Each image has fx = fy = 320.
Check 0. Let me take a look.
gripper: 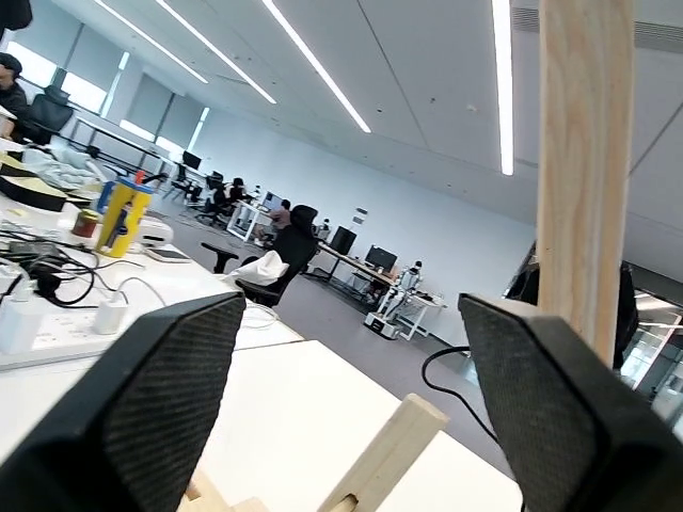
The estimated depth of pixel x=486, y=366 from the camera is 83 mm.
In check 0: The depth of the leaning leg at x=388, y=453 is 265 mm.
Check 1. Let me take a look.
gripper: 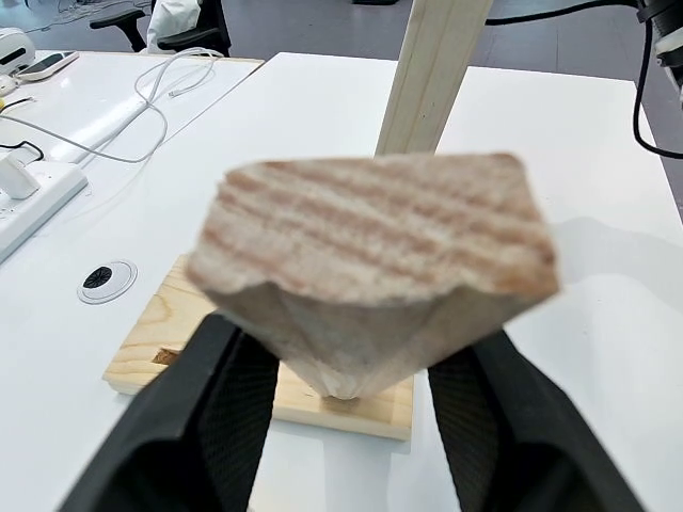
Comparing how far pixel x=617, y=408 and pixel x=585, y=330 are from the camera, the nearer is pixel x=617, y=408.
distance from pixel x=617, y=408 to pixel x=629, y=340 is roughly 64 mm
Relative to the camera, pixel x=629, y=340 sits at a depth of 269 mm.
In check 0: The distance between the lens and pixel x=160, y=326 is 63 mm.
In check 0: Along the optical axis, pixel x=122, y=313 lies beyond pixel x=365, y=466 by 252 mm.
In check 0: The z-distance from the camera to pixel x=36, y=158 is 1245 mm.
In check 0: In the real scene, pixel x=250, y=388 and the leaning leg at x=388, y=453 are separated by 393 mm, point to point.
